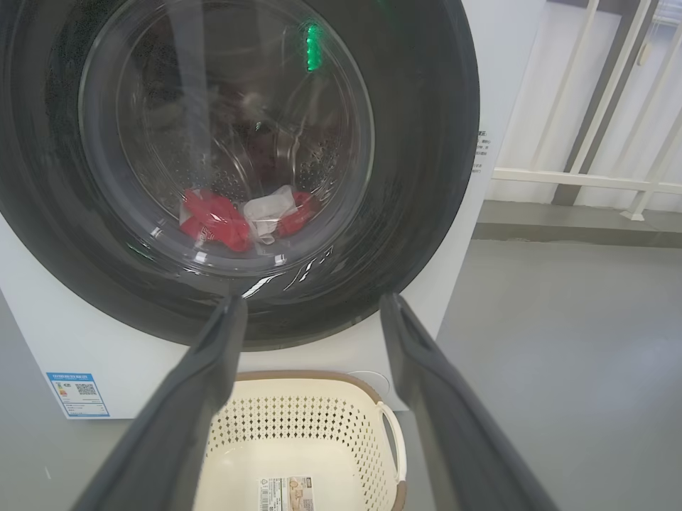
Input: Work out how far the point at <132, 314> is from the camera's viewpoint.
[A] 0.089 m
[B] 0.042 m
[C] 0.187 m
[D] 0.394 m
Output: [D]
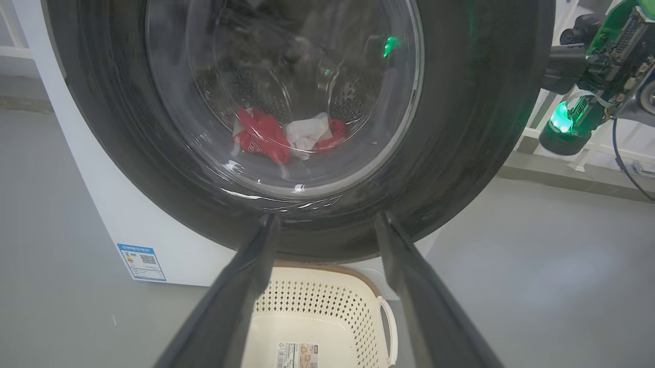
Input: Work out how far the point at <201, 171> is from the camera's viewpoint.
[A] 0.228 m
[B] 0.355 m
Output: [B]
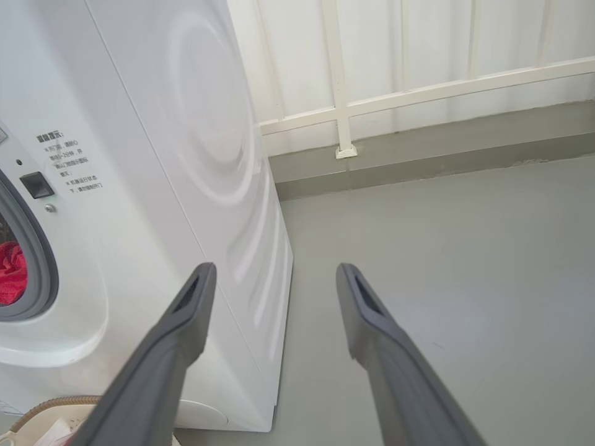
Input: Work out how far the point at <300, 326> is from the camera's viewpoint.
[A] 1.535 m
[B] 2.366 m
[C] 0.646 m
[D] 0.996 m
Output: [C]
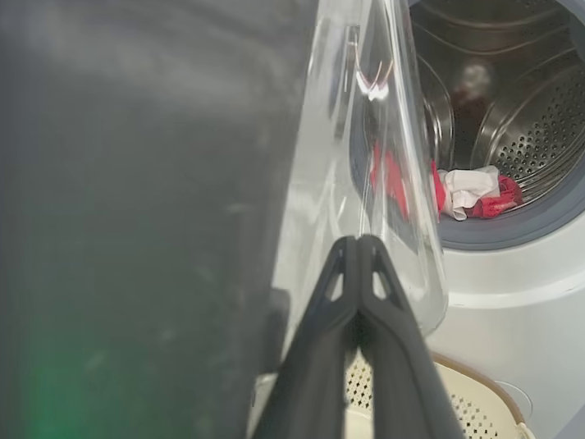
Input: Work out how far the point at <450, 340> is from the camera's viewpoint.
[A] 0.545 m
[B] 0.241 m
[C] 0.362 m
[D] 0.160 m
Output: [A]
